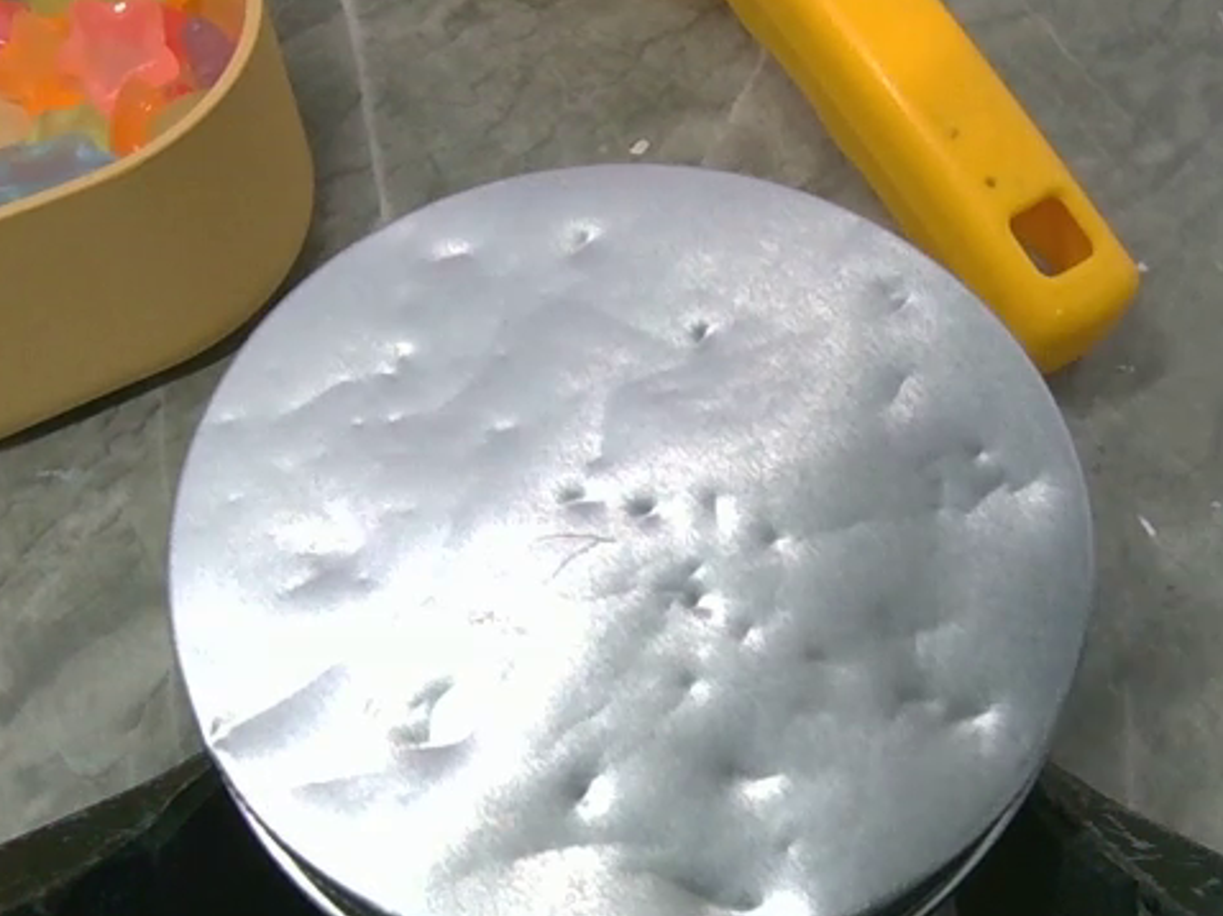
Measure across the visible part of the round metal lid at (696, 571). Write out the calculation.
True size ≈ 7.9 cm
Edges: (172, 571), (1091, 571)
Size in pixels = 1091 − 172 = 919 px
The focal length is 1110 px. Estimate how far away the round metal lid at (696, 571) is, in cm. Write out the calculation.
Depth = focal length × true size / size in pixels = 1110 × 7.9 / 919 = 9.5 cm
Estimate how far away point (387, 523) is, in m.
0.095
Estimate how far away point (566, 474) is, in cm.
9.8
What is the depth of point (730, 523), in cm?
9.6
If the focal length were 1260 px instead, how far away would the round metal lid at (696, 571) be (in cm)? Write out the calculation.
Depth = focal length × true size / size in pixels = 1260 × 7.9 / 919 = 10.8 cm
